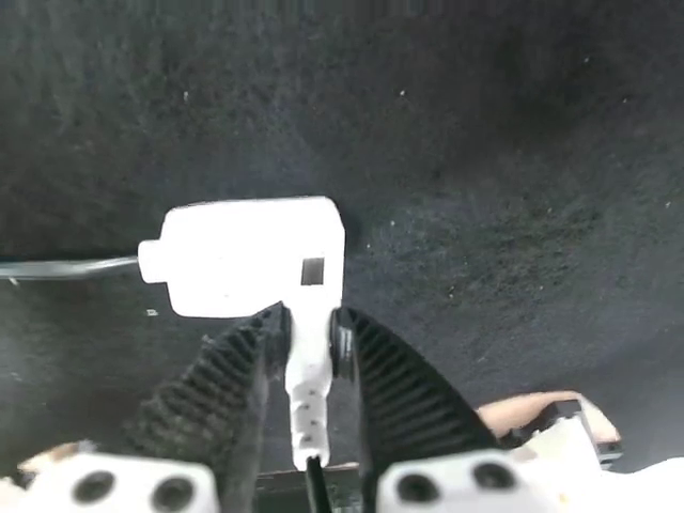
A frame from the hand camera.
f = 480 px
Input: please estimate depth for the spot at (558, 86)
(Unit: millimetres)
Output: 122 mm
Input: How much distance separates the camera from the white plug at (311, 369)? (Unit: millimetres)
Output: 127 mm
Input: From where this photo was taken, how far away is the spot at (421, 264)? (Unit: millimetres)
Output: 160 mm
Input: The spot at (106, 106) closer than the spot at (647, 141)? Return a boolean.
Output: true
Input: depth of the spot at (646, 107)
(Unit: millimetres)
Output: 129 mm
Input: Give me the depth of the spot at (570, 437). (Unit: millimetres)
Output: 236 mm
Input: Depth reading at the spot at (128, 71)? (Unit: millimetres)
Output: 108 mm
